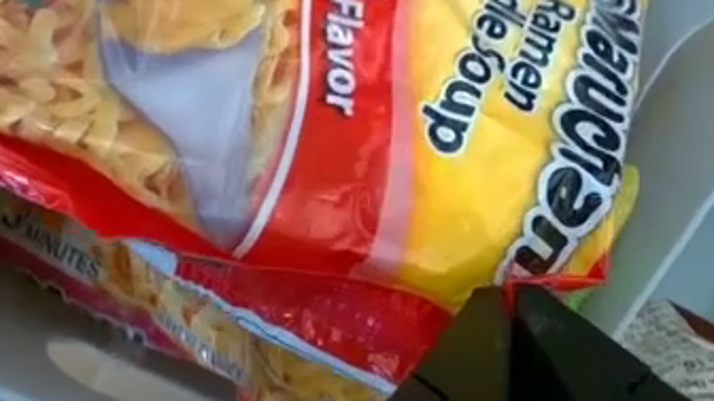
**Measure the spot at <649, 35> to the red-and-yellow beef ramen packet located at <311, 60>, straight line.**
~0.127 metres

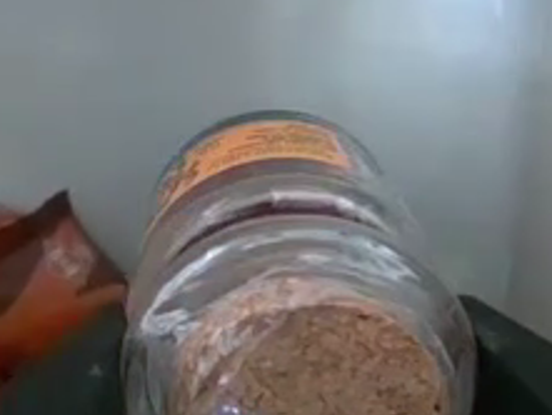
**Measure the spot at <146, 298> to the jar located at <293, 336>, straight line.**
~0.019 metres

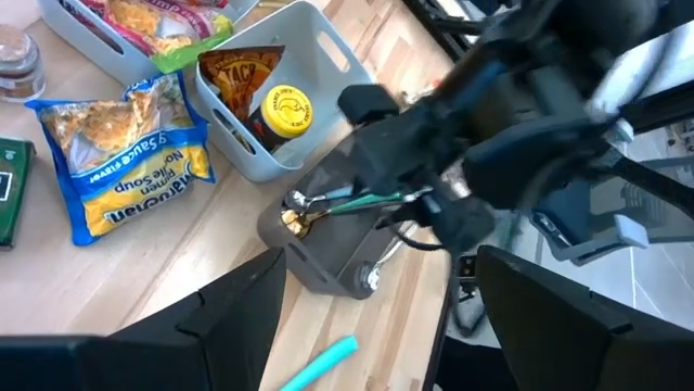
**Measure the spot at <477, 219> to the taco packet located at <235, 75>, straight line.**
~0.265 metres

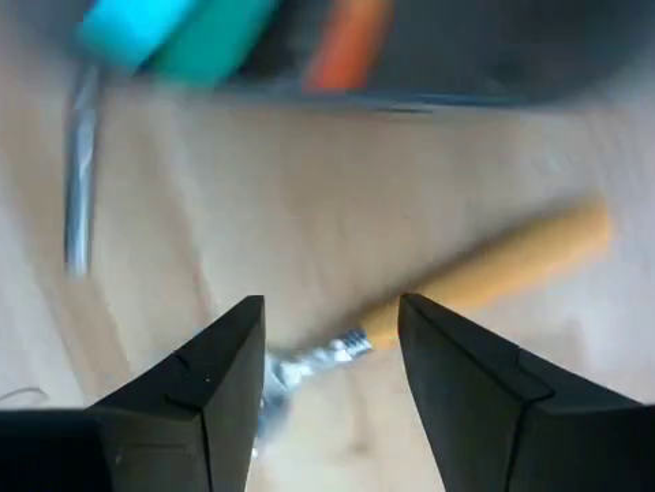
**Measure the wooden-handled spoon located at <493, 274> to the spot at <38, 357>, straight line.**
~0.198 metres

